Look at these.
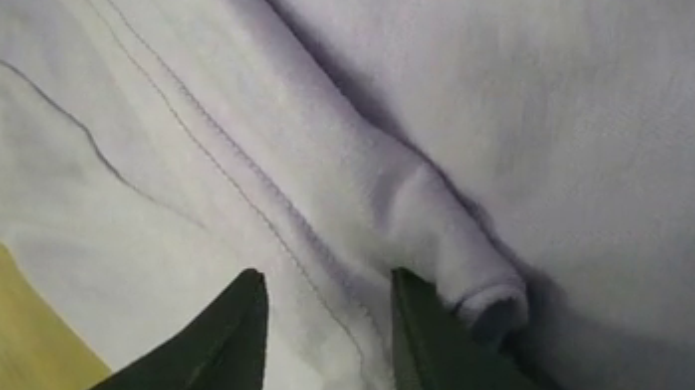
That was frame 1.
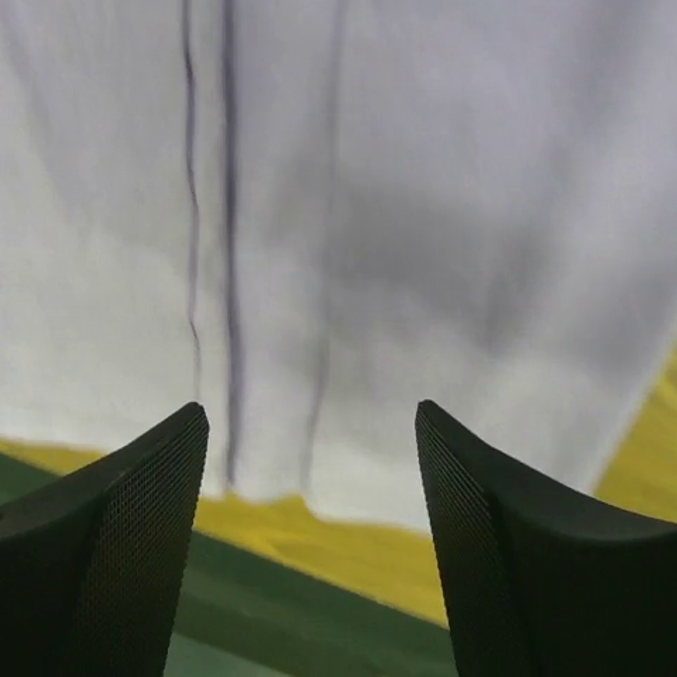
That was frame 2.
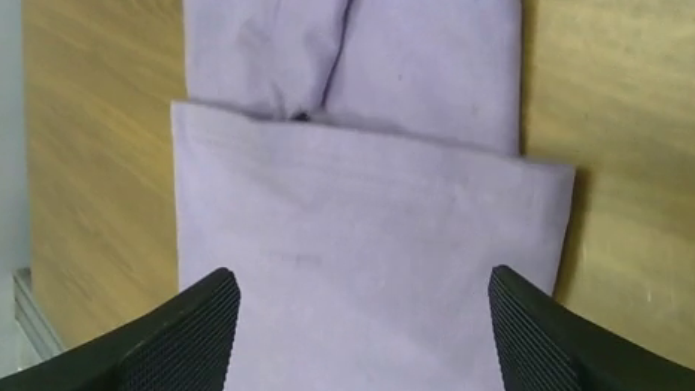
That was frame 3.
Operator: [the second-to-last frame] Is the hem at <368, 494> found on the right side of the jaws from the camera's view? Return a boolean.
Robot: True
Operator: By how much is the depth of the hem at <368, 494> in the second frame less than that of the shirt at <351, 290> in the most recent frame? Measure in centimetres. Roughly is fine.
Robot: 5 cm
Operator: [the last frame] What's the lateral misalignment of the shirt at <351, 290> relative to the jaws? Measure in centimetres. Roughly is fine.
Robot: Left 1 cm
